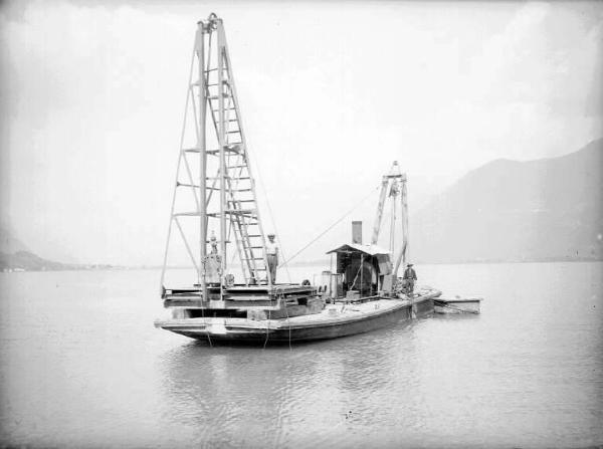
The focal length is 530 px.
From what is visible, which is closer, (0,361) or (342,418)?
(342,418)

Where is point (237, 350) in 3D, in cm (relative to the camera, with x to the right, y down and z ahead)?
(-218, 429, 1800)

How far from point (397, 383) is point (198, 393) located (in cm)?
517

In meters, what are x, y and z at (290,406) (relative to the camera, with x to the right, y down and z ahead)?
(-0.24, 4.06, 11.77)

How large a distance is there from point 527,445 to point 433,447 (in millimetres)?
1738

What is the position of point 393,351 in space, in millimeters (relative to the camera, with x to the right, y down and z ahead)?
(3224, 4440, 18469)

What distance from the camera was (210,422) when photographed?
1063 centimetres

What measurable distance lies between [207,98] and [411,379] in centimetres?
1186

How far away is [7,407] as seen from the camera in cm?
1254

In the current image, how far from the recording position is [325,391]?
1303 centimetres

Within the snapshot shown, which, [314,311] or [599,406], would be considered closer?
[599,406]

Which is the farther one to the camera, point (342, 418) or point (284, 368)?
point (284, 368)

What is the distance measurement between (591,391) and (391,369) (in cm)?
522

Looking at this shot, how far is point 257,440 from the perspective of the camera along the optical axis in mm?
9672

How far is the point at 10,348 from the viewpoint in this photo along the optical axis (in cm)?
2211

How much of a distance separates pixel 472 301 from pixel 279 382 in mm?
20128

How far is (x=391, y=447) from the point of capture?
31.0 ft

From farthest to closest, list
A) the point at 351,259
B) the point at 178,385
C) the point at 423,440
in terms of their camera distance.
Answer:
the point at 351,259, the point at 178,385, the point at 423,440

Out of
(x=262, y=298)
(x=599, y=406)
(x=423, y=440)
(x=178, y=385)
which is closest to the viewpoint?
(x=423, y=440)

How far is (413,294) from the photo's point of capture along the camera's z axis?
27094mm

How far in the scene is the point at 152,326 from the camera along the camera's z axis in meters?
28.9

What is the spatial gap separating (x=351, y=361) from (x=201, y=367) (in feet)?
15.2

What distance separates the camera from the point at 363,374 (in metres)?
14.9
